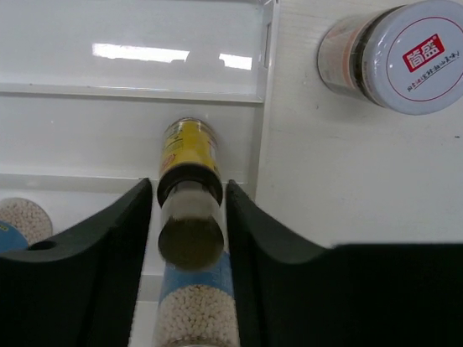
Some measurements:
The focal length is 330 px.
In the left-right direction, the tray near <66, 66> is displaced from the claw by 10.4cm to the left.
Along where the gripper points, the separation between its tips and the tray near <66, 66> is 13.8cm.
